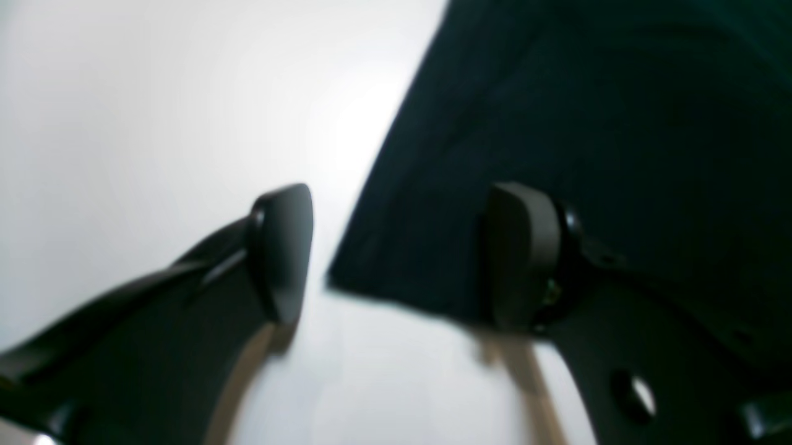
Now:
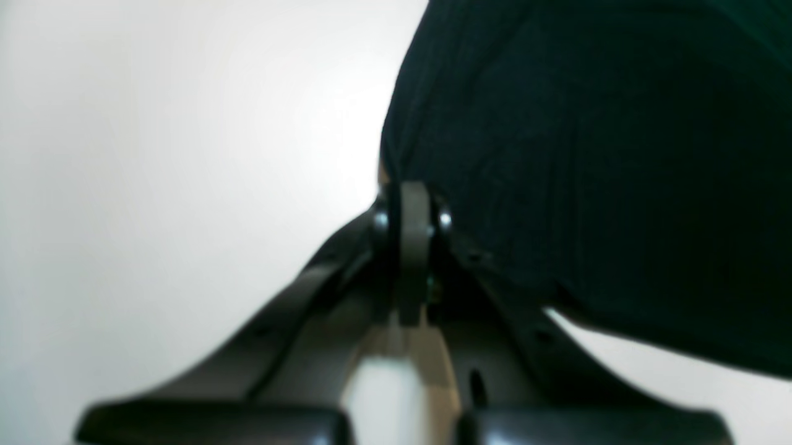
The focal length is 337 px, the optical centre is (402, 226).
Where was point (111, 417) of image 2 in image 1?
on the gripper
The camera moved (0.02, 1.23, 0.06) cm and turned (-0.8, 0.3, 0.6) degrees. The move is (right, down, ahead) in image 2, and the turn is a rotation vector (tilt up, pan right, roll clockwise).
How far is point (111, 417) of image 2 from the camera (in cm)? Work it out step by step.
In image 1: it moves with the camera, so can't triangulate
Depth ≈ 3.8 cm
